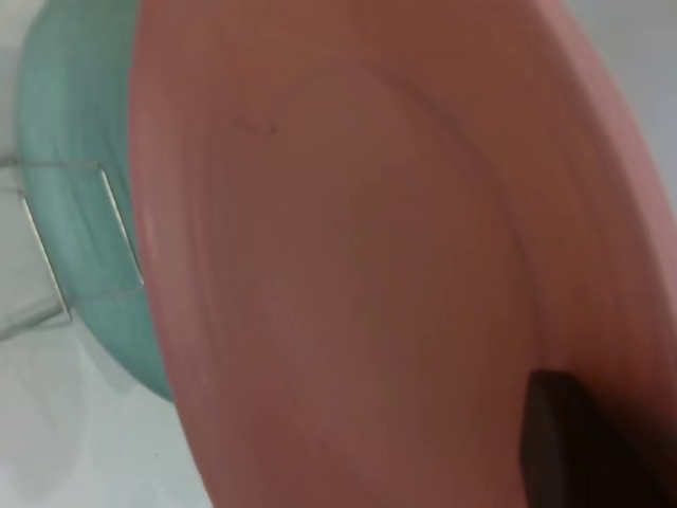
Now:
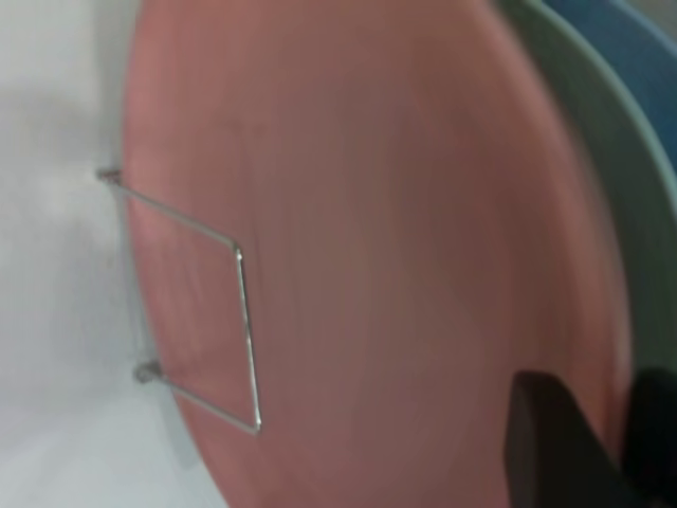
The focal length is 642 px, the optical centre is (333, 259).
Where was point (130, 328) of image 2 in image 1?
out of view
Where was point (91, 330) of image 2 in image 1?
out of view
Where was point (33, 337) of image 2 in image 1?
out of view
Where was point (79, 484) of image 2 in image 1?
out of view
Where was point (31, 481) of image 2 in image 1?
out of view
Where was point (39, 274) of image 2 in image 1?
out of view
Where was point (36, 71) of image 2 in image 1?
out of view
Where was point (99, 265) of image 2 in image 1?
out of view
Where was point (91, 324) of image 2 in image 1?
out of view
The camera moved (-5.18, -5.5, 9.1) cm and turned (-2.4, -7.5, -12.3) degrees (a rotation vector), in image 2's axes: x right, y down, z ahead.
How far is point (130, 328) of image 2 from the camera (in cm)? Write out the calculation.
In image 1: out of view, so can't triangulate
Depth by eye ≈ 27.2 cm
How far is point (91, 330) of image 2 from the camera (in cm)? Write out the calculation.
In image 1: out of view, so can't triangulate
Depth by eye ≈ 26.2 cm
